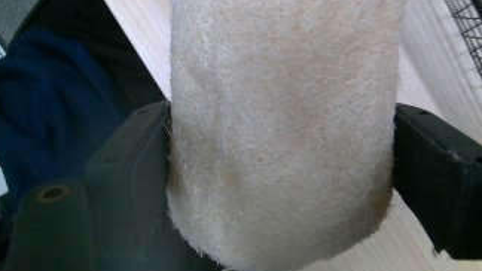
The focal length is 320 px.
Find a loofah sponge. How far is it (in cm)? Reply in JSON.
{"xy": [284, 94], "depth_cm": 6.8}
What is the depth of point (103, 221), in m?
0.068
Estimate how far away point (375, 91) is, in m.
0.072
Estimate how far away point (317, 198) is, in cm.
7.5
